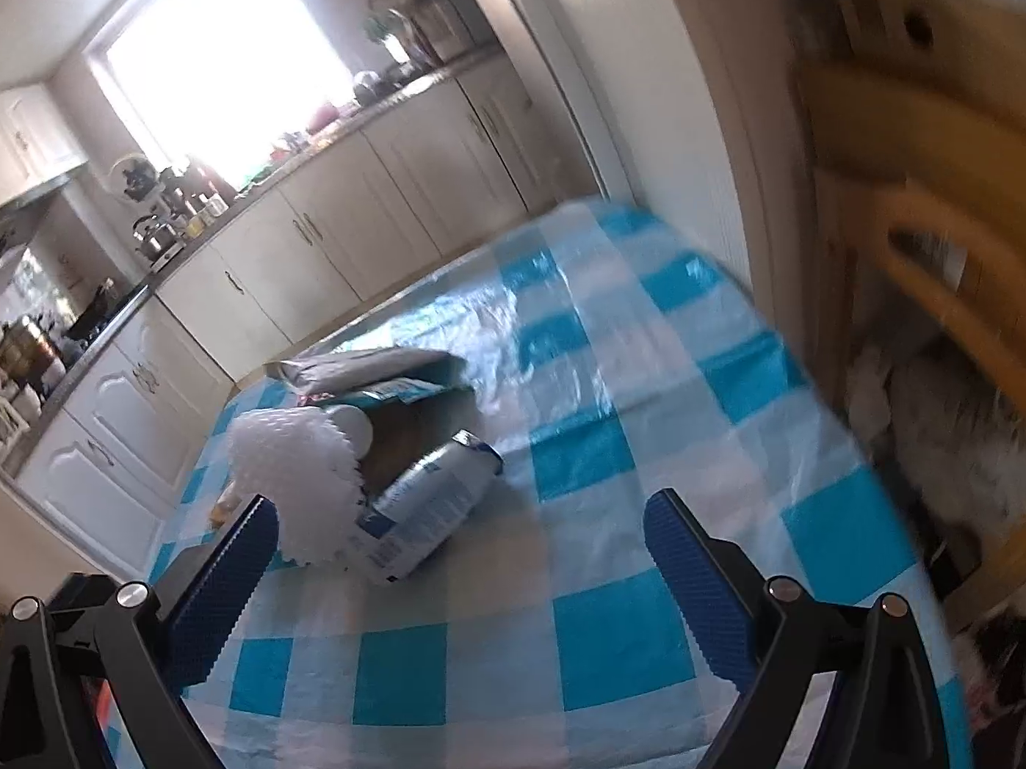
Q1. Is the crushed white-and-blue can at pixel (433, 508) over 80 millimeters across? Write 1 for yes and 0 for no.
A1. 0

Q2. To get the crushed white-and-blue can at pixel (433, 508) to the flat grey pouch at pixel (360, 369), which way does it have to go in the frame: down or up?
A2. Up

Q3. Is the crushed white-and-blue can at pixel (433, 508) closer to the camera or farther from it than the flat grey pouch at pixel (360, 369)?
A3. Closer

